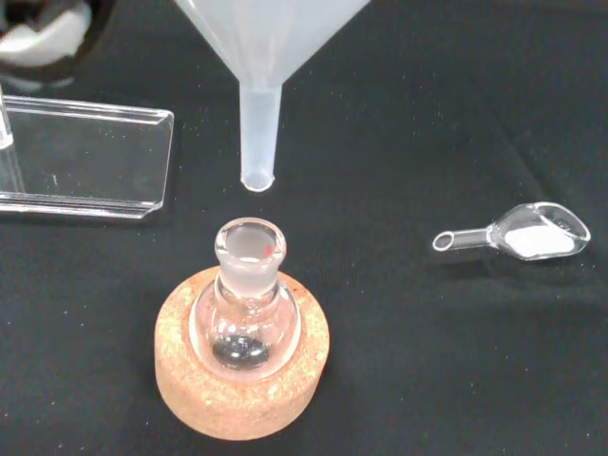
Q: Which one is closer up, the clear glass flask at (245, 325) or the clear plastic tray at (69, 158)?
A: The clear glass flask is in front.
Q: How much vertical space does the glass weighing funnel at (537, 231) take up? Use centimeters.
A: I'd say 2.4 centimetres.
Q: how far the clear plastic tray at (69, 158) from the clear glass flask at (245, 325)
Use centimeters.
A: Around 19.0 centimetres.
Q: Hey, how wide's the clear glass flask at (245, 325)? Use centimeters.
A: About 4.3 centimetres across.
